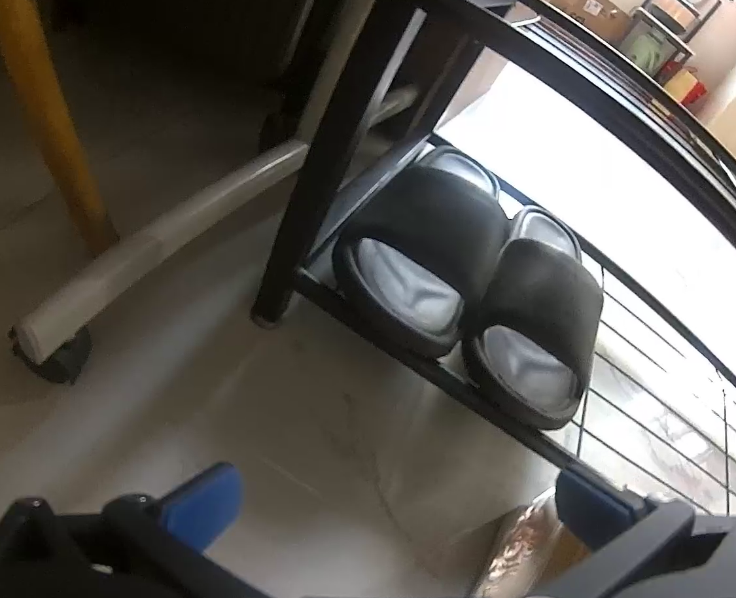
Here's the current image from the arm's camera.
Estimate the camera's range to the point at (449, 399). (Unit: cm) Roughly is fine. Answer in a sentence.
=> The point at (449, 399) sits about 38 cm away.
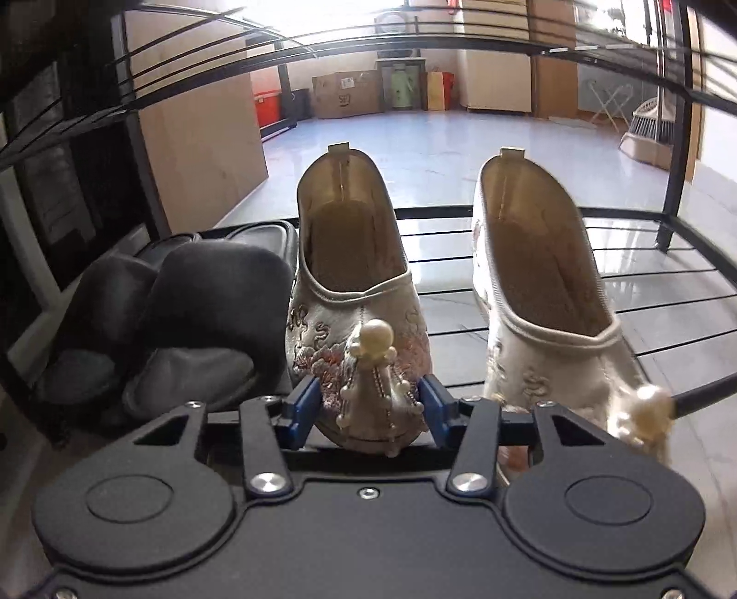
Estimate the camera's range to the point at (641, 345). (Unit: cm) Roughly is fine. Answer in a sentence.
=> The point at (641, 345) sits about 25 cm away.
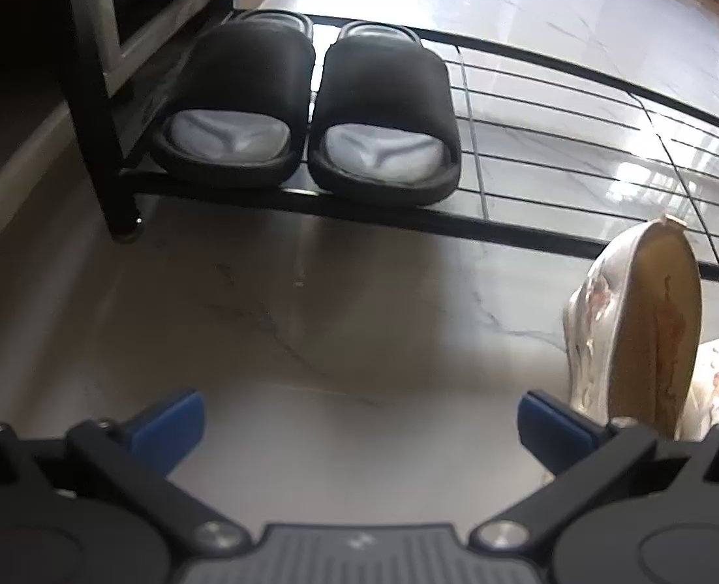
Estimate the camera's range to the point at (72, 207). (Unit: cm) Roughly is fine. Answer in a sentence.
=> The point at (72, 207) sits about 34 cm away.
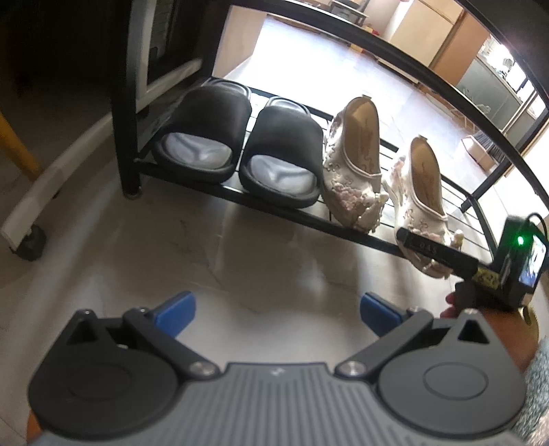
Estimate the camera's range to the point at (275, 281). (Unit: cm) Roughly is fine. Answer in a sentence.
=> The point at (275, 281) sits about 30 cm away.
